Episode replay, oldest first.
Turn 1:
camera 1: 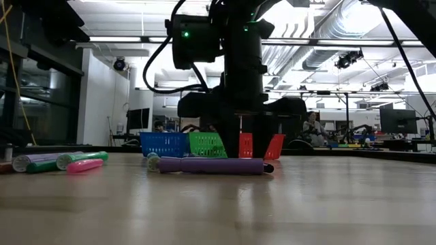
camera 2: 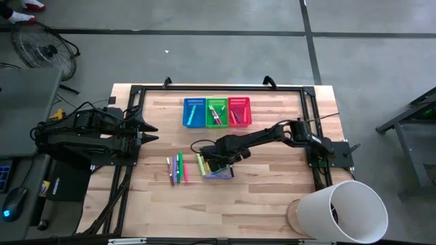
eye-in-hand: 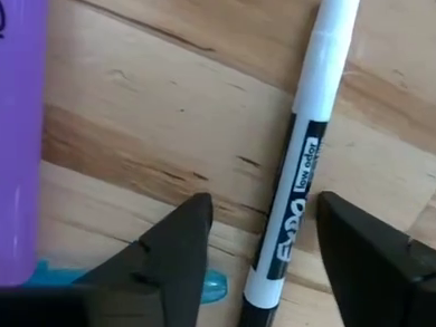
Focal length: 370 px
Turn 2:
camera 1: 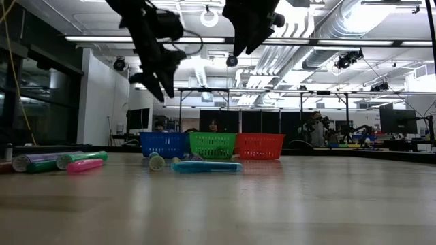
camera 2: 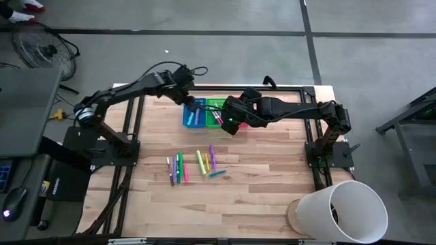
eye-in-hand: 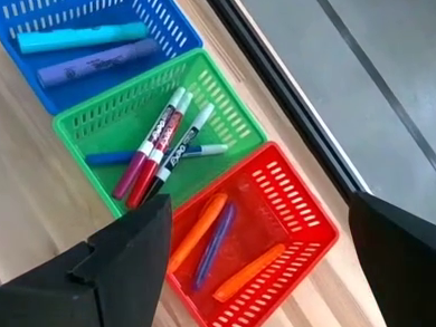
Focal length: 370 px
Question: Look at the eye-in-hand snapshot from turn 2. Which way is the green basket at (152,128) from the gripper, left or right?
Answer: left

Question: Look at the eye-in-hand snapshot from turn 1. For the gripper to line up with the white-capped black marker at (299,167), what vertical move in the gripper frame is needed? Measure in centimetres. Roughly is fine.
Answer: up: 2 centimetres

